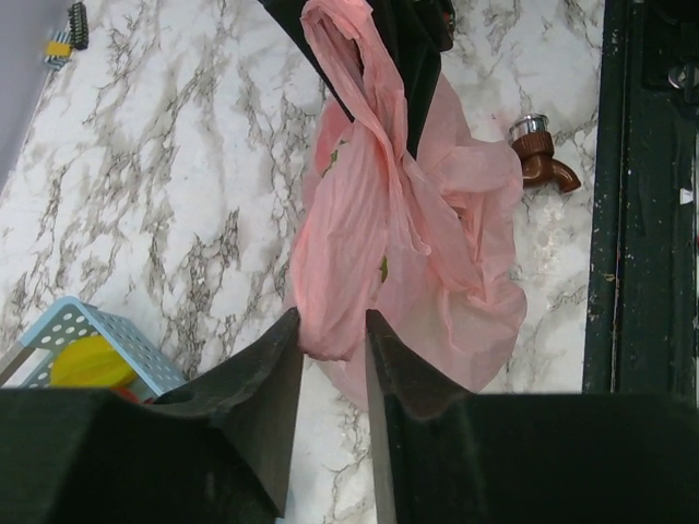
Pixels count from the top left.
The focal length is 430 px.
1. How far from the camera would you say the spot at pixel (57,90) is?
approx. 22.8 inches
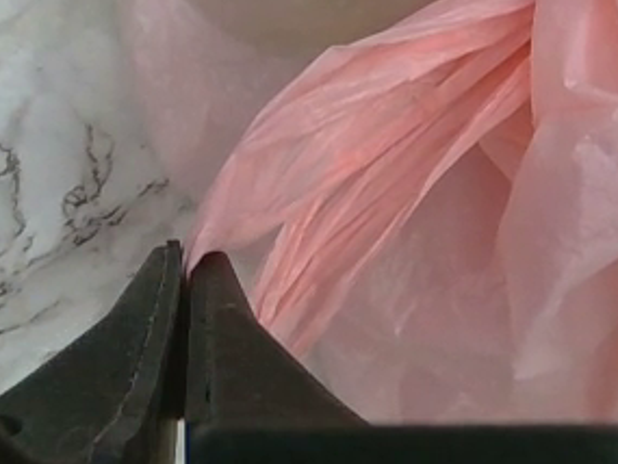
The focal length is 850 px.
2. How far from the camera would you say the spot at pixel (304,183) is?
approx. 6.2 inches
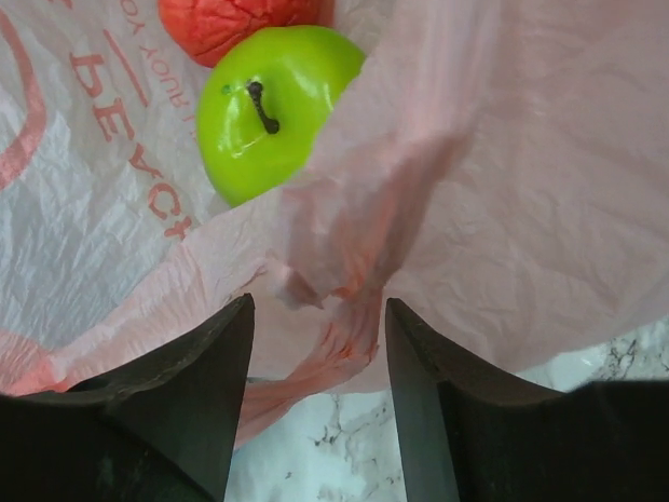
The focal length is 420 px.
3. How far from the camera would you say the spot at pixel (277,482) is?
approx. 10.3 inches
